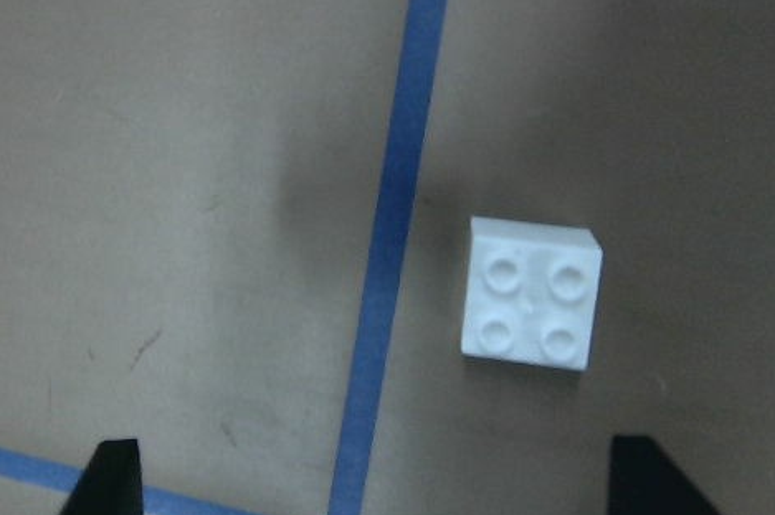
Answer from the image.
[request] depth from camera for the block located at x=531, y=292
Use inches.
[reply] 7.7 inches
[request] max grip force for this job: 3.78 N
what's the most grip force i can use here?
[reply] you can use up to 3.78 N of grip force.
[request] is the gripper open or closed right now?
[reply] it's open, with its two dark fingertips spread well apart.
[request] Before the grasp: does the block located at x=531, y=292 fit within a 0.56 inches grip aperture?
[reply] No
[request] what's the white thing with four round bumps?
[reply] a toy building brick
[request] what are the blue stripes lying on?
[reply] they're on the flat grey-brown surface.
